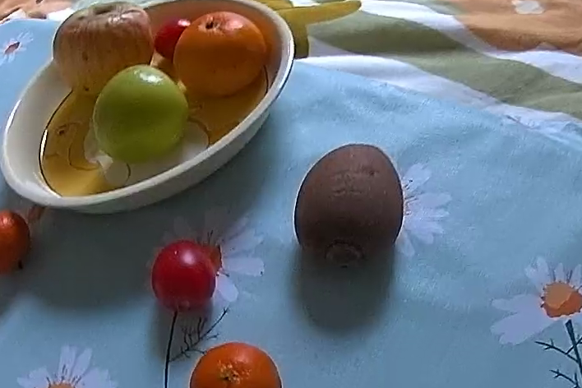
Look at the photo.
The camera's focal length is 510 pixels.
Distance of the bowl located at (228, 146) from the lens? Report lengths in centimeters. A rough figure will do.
~25 centimeters
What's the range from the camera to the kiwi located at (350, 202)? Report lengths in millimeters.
~215 millimeters
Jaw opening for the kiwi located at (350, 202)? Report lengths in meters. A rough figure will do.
~0.05 meters
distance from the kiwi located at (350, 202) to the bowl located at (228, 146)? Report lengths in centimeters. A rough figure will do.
~8 centimeters
